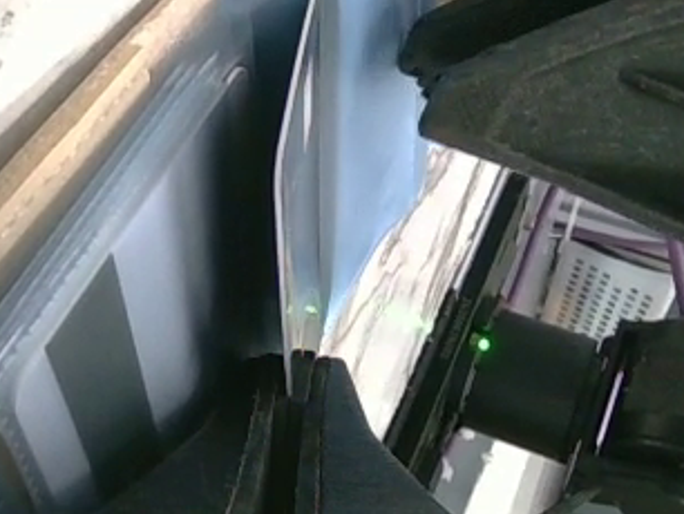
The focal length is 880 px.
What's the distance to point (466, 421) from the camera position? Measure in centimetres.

Its depth is about 41.7cm.

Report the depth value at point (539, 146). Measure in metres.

Looks like 0.162m.

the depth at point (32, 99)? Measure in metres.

Roughly 0.090m.

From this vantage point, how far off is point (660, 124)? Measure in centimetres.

Depth: 16.0cm.

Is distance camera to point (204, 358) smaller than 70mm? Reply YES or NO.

NO

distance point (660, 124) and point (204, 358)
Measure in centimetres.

Roughly 9.4cm.

